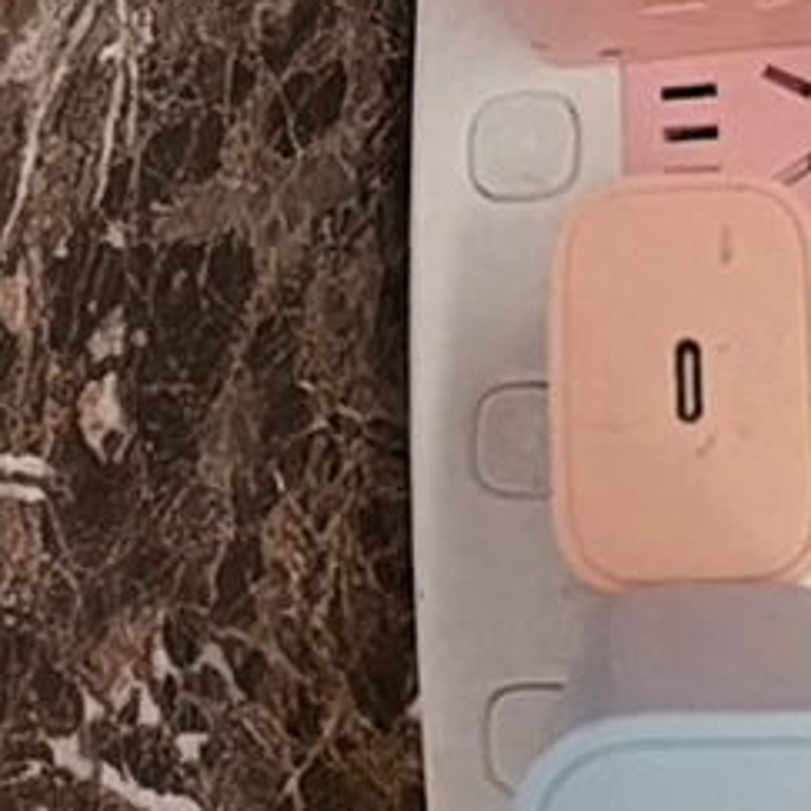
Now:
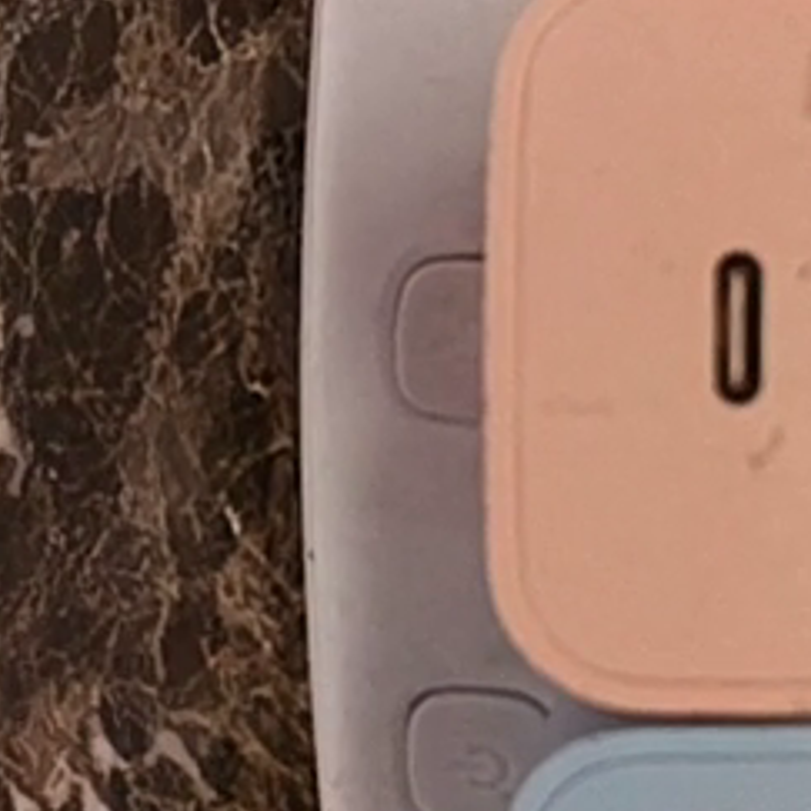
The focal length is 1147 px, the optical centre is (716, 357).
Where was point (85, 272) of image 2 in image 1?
[187, 300]
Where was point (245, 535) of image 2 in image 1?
[286, 492]
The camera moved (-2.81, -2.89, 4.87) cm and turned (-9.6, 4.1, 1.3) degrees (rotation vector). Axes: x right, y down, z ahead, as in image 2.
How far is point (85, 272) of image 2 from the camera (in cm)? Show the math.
In image 1: (187, 300)
Lens distortion: too large to triangulate
Depth ≈ 13.6 cm
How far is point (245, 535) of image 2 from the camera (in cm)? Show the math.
In image 1: (286, 492)
Lens distortion: too large to triangulate
Depth ≈ 13.6 cm
